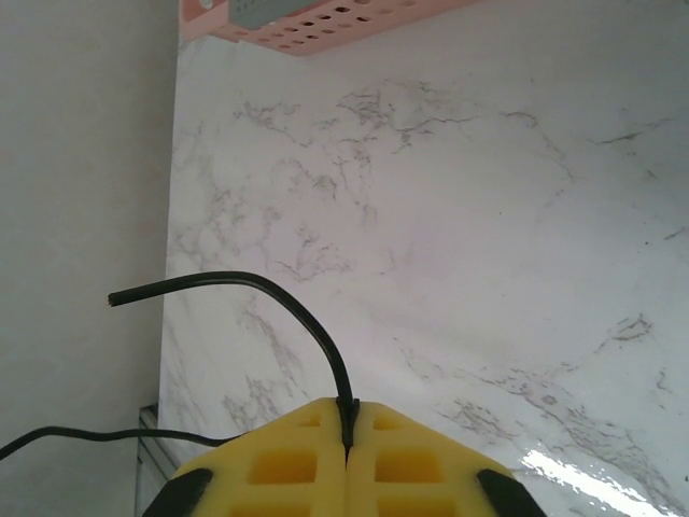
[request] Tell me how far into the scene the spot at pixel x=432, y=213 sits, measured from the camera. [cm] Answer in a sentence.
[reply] The spot at pixel x=432, y=213 has a depth from the camera of 22 cm.
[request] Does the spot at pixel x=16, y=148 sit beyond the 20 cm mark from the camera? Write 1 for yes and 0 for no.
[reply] 1
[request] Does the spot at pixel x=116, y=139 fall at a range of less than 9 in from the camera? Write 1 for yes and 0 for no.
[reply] 0
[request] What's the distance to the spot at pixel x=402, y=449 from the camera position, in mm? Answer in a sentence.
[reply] From the viewpoint of this photo, the spot at pixel x=402, y=449 is 71 mm away.
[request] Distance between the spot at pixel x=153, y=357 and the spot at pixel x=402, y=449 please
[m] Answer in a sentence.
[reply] Measured in 3D, the distance from the spot at pixel x=153, y=357 to the spot at pixel x=402, y=449 is 0.57 m.
